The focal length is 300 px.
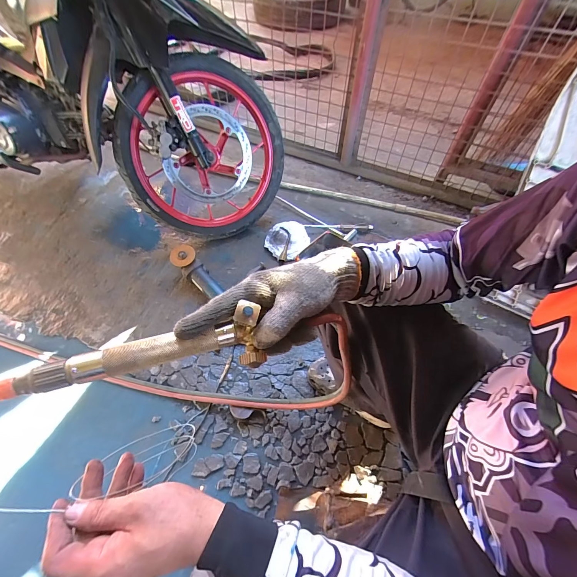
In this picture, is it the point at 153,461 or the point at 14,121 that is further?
the point at 14,121

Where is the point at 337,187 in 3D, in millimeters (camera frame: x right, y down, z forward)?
(216, -443, 1341)

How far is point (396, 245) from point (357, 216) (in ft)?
2.843

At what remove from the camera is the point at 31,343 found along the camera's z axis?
0.919 meters

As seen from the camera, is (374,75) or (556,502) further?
(374,75)

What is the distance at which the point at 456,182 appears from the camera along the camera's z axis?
1277mm

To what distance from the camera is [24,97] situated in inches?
40.27

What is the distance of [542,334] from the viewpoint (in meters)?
0.285

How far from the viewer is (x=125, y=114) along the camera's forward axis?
916mm

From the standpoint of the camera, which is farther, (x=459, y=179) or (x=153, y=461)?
(x=459, y=179)

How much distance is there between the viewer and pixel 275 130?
105.7cm

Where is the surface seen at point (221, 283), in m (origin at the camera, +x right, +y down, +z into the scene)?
(-0.226, -0.016, 1.001)

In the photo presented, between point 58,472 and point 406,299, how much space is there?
88.2 centimetres

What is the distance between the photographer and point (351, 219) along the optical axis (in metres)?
1.214

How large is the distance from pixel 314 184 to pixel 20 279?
1.207 meters

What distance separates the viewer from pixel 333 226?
1189 mm

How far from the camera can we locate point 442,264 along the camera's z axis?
396mm

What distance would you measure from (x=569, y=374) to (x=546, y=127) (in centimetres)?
97.8

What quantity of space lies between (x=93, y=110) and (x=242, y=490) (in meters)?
1.129

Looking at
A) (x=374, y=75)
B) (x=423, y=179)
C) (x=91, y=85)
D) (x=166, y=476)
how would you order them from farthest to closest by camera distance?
(x=423, y=179), (x=374, y=75), (x=91, y=85), (x=166, y=476)

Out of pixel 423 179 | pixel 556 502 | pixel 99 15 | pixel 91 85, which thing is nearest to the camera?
pixel 556 502

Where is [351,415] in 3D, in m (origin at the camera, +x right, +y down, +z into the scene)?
(0.167, 0.341, 0.780)

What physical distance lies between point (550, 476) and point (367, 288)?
25.1 centimetres
